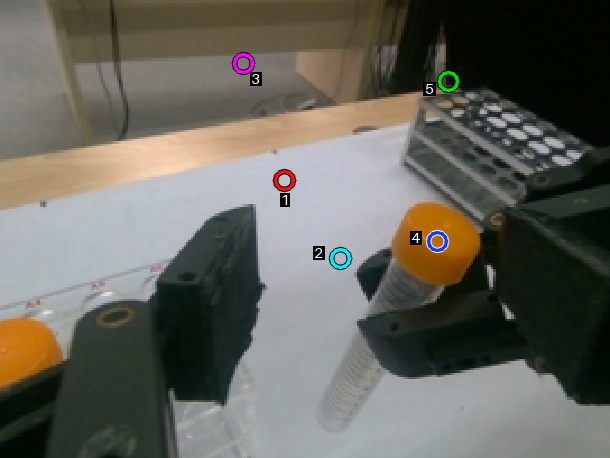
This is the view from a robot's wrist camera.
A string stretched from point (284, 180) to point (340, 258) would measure 0.106 metres.
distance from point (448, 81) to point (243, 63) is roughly 1.346 metres
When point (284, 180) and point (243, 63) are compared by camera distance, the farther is point (243, 63).
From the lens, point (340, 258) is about 0.316 metres away.
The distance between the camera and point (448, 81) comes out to 1.463 metres.
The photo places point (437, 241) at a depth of 0.099 metres.
